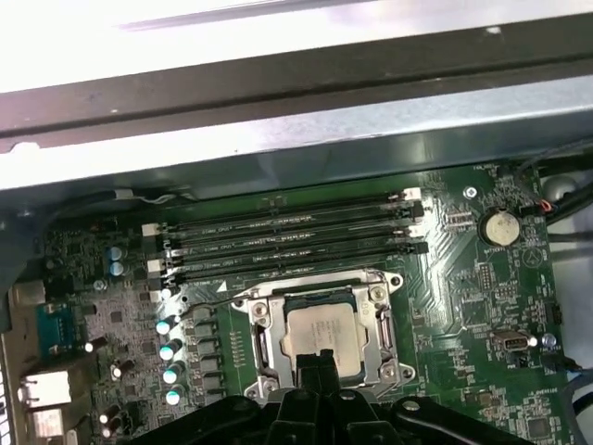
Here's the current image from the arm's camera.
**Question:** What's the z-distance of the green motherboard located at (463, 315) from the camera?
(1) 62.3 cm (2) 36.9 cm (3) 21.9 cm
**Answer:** 3

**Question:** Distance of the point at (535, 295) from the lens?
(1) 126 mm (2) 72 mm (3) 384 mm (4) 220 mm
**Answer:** 4

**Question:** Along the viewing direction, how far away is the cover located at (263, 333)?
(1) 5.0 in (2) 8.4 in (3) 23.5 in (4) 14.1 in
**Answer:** 2

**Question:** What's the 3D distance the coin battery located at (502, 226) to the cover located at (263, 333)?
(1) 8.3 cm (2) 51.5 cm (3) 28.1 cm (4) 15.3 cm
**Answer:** 4

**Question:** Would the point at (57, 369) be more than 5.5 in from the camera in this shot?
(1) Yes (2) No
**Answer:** 1

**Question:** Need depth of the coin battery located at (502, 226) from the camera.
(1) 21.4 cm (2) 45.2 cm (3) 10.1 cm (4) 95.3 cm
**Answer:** 1

